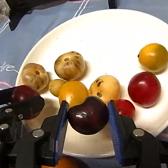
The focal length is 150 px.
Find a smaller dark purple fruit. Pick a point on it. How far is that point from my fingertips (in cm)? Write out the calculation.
Where the fingertips would meet: pixel (90, 108), depth ≈ 12.9 cm
Smaller dark purple fruit: pixel (88, 116), depth ≈ 10.4 cm
Ahead = object depth − fingertip depth = 10.4 − 12.9 = -2.5 cm
Right of the fingertips ≈ -0.2 cm
Down from the fingertips ≈ -0.1 cm
Straight-line distance = √(ahead² + right² + down²) = √((-2.5)² + (-0.2)² + (-0.1)²) = 2.5 cm
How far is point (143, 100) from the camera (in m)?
0.148
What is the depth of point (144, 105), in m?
0.153
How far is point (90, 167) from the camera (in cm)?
14.0
